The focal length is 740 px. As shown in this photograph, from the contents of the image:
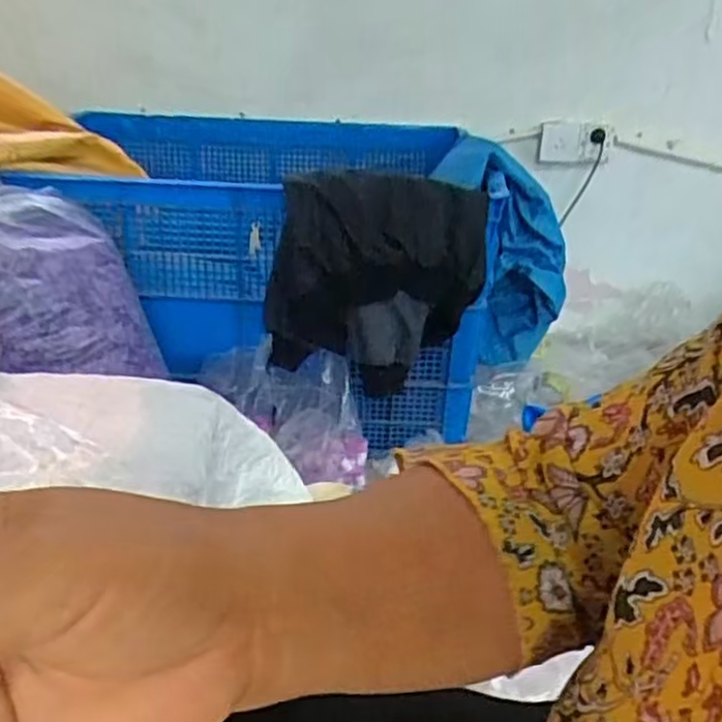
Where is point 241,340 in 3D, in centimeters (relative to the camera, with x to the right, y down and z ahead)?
(-21.2, -3.6, 131.9)

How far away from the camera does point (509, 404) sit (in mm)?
1595

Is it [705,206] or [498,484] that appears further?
[705,206]

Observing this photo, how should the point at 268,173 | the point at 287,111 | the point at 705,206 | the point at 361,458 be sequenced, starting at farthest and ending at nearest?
the point at 287,111, the point at 705,206, the point at 268,173, the point at 361,458

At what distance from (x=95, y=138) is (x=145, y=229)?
0.531ft

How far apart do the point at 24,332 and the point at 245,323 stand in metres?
0.39

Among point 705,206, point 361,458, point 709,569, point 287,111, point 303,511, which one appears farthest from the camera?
point 287,111

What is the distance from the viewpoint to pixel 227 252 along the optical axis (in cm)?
131.5

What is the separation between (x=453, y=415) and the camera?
1.54 meters

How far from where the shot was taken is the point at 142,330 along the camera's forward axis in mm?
1178

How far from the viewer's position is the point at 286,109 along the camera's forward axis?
7.159ft

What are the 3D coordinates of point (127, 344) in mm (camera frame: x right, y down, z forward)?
(-362, -25, 1151)

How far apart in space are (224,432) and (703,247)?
1.60 meters

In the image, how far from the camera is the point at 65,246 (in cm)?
111.8

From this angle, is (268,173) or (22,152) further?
(268,173)

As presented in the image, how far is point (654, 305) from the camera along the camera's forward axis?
76.16 inches

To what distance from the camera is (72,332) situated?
1085 millimetres

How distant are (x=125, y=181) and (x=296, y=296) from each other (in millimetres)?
336

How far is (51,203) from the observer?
114.1 centimetres

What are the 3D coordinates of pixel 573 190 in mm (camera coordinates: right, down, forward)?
(521, -416, 1821)

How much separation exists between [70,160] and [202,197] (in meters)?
0.21

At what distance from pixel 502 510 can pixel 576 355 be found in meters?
1.73

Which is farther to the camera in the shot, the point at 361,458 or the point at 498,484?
the point at 361,458
